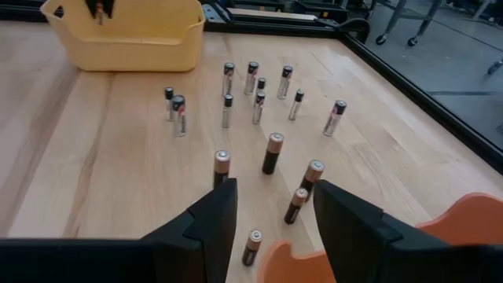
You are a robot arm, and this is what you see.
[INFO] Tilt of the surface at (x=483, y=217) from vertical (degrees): 21
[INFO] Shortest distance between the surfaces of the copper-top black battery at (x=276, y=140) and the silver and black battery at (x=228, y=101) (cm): 7.1
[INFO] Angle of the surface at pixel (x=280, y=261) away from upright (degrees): 15
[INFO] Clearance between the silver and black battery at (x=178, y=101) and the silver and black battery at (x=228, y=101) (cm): 4.2
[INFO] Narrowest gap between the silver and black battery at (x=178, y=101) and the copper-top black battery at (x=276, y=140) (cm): 9.4
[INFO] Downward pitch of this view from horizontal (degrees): 42
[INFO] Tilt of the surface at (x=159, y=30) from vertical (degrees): 8
